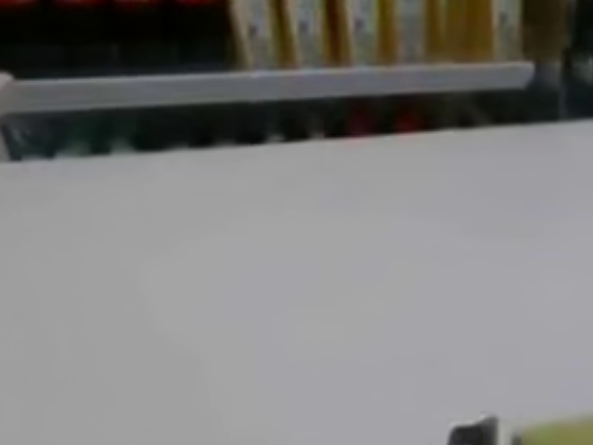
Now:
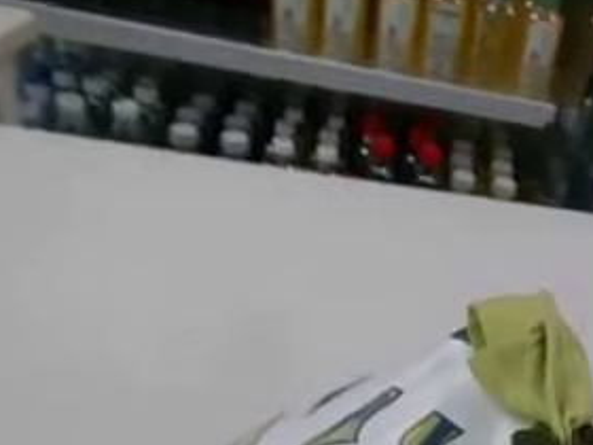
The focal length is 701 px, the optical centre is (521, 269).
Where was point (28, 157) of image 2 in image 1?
[82, 180]
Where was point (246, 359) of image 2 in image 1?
[394, 289]
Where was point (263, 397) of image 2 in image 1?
[430, 314]
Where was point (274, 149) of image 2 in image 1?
hidden
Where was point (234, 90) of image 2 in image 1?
[208, 129]
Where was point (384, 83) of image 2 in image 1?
[360, 80]
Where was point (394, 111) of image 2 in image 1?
[374, 108]
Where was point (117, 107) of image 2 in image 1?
hidden
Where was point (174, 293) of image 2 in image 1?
[292, 254]
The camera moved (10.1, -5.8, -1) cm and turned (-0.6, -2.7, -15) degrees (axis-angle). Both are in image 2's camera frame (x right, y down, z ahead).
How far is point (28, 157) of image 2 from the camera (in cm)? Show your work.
Same point in image 1: (82, 180)
Lens distortion: too large to triangulate
Depth by eye ≈ 49.1 cm
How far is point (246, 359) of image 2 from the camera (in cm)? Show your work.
Same point in image 1: (394, 289)
Lens distortion: small
With the camera's turn undone = (394, 289) rotated by (0.6, 2.7, 15) degrees = (428, 253)
Disparity in x = 428 - 246 = 182 px
Pixels from centre = 428 - 521 = -93 px
Depth = (focal length · move right - pixels from centre · move ahead) / disparity = (701 · 10.1 - (-93) · (-1)) / 182 = (7080.1 - 93) / 182 = 6987.1 / 182 = 38.4 cm
